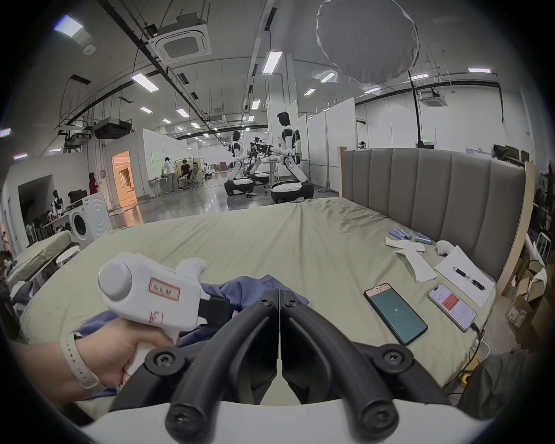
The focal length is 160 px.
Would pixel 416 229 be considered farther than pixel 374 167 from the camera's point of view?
No

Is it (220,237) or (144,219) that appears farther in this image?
(144,219)

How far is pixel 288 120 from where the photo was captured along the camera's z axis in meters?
2.392

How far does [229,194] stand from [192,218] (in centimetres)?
311.8

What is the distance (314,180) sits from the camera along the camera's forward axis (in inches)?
163.11

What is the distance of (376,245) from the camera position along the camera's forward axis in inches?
19.96

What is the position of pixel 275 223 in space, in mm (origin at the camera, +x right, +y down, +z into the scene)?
(-10, 6, 789)

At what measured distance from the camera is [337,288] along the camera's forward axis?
0.357m

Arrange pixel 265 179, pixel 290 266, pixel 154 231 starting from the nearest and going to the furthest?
pixel 290 266, pixel 154 231, pixel 265 179

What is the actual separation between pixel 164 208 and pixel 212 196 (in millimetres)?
1409

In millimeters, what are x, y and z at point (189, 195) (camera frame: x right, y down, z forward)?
(-3023, -919, 5100)

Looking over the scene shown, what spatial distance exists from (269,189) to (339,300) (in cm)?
395.0

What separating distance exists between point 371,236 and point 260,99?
26.834ft

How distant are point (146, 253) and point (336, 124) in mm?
3347

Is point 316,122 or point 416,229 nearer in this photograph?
point 416,229

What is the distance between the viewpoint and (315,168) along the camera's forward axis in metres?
3.962

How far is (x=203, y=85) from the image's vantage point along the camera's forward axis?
5463 millimetres

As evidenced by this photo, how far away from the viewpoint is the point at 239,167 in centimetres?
383.7

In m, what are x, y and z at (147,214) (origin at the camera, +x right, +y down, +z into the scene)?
(-3.393, -0.208, 3.444)

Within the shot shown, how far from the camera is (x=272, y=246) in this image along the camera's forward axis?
0.576 metres

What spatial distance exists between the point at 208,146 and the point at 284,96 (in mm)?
4244

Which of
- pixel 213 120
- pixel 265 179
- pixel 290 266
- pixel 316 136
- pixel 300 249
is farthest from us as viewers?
pixel 213 120

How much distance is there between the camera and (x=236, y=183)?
3.814 m
